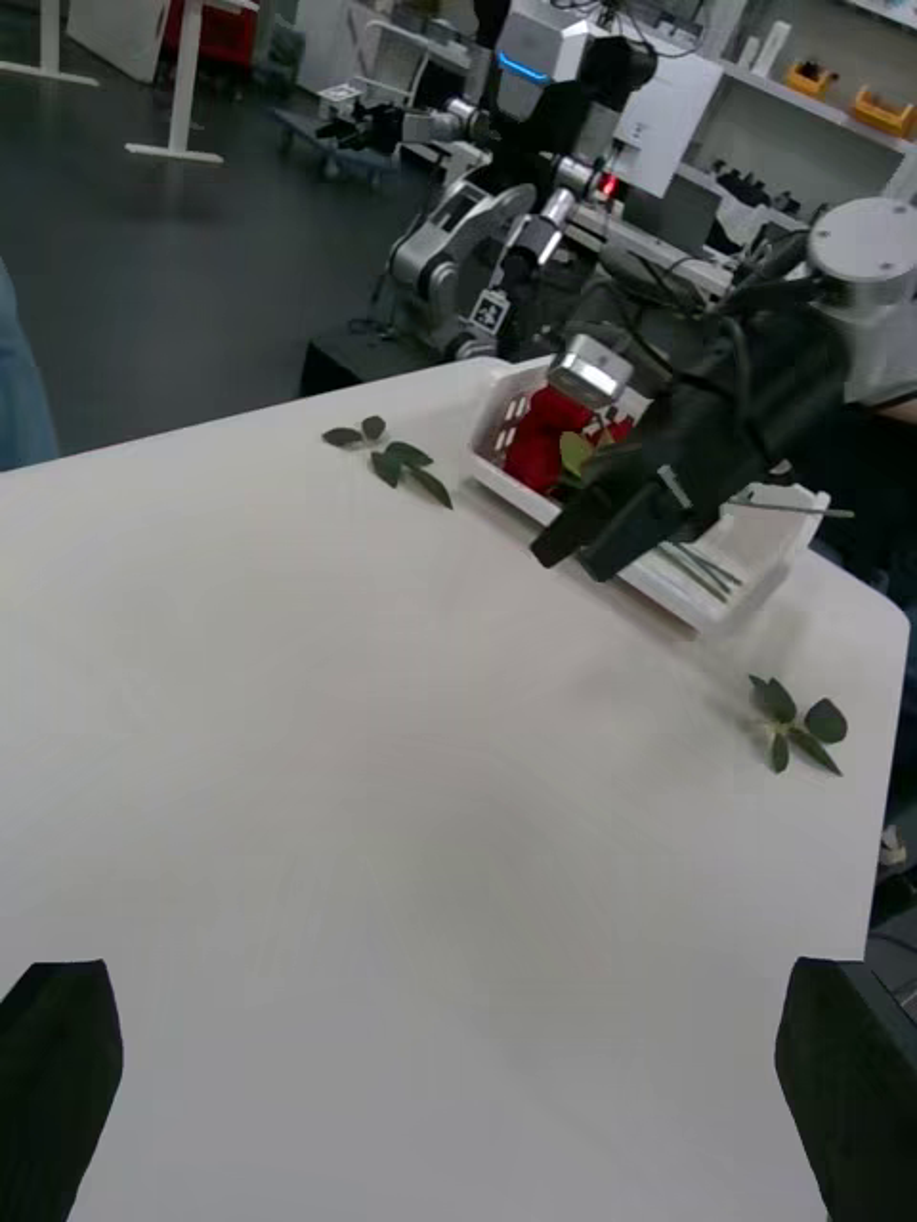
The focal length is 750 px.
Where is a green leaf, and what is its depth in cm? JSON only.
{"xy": [826, 722], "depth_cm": 72.2}
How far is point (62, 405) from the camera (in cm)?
205.4
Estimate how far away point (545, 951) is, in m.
0.445
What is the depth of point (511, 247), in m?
2.002
